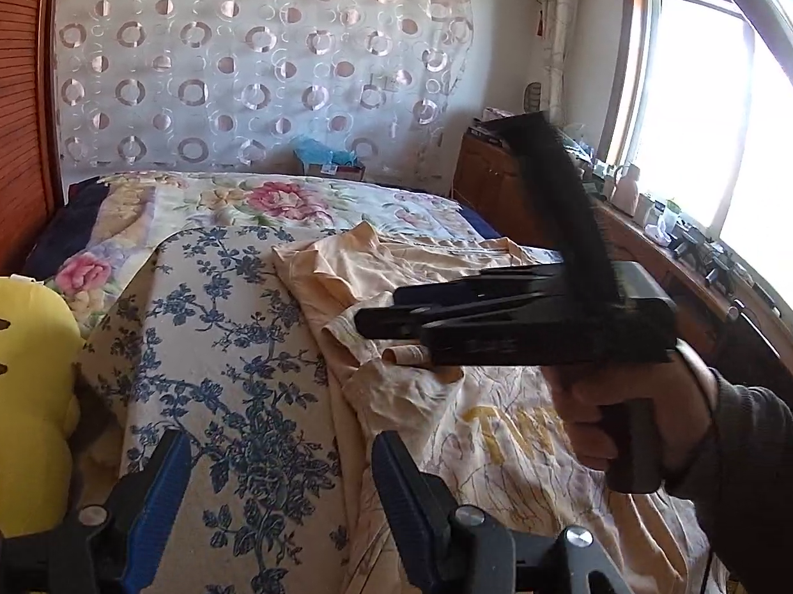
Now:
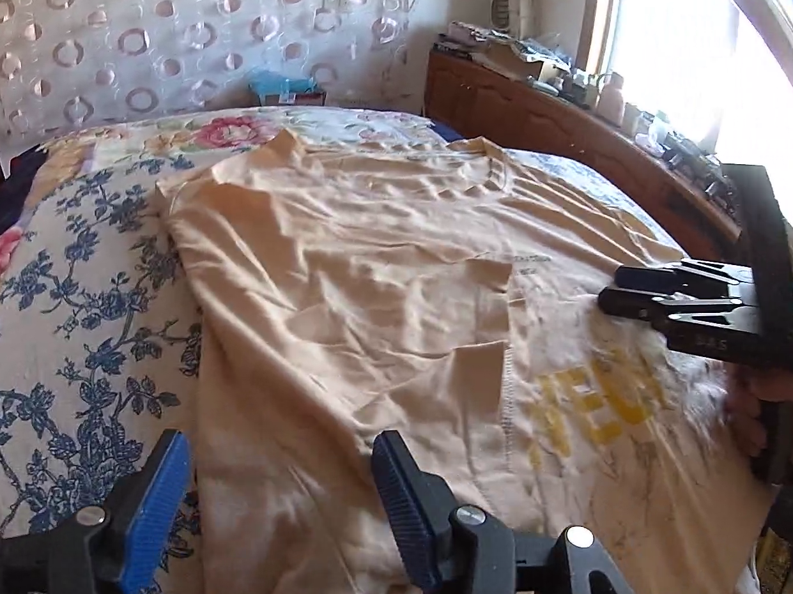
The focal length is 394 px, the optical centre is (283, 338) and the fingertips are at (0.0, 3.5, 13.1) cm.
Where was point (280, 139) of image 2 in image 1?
[360, 229]
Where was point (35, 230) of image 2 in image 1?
[170, 266]
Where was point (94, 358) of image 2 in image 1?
[251, 368]
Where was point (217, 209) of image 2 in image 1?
[320, 277]
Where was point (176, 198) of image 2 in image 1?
[291, 264]
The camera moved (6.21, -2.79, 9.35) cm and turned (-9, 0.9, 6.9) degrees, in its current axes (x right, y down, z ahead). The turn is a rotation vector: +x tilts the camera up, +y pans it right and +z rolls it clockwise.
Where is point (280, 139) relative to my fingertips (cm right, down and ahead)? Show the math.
Same point in image 1: (360, 229)
Lens distortion: too large to triangulate
Depth by eye: about 28.7 cm
Right of the camera: about -0.3 cm
Down from the camera: about -15.9 cm
From the fingertips = (right, down, depth) - fingertips = (-0.3, -15.9, 28.7) - (0.0, 3.5, 13.1) = (-0.3, -19.4, 15.6) cm
Between the fingers? no
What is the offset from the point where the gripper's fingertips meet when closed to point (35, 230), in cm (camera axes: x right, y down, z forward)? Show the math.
Same point in image 1: (170, 266)
Lens distortion: too large to triangulate
Depth by eye: about 24.1 cm
Right of the camera: about -18.3 cm
Down from the camera: about -7.9 cm
From the fingertips = (right, down, depth) - fingertips = (-18.3, -7.9, 24.1) - (0.0, 3.5, 13.1) = (-18.3, -11.4, 11.0) cm
Between the fingers? no
